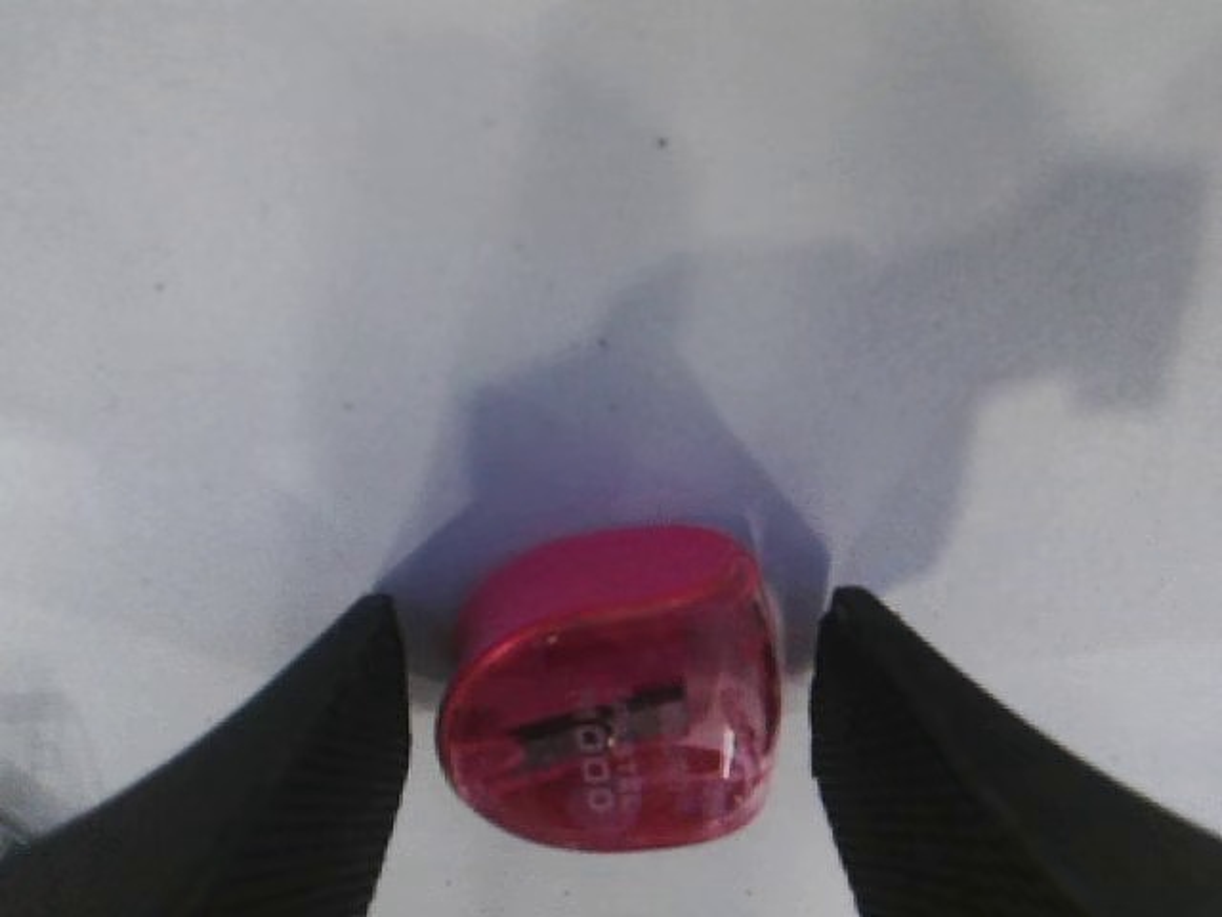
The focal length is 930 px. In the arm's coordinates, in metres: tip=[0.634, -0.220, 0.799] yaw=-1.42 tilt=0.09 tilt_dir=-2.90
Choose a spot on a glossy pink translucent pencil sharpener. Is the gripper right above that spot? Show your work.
Glossy pink translucent pencil sharpener: at (613, 705)
Spot straight below the gripper: (605, 619)
Error right in the picture ≈ 0.000 m
Error up in the picture ≈ 0.000 m
Picture right, in the arm's axes = (cos(yaw), sin(yaw)) = (cos(-1.42), sin(-1.42)) = (0.150, -0.989)
Picture up, in the arm's axes = (-sin(yaw), cos(yaw)) = (0.989, 0.150)
Move = error right × picture right + error up × picture up = 0.000 × (0.150, -0.989) + 0.000 × (0.989, 0.150) = (0.000, 0.000) m
New position = tip + move = (0.634, -0.220) + (0.000, 0.000) = (0.634, -0.220) m
Distance to move = √(0.000² + 0.000²) = 0.000 m
Lined up (within 0.02 m)? 0.000 < 0.02, so yes
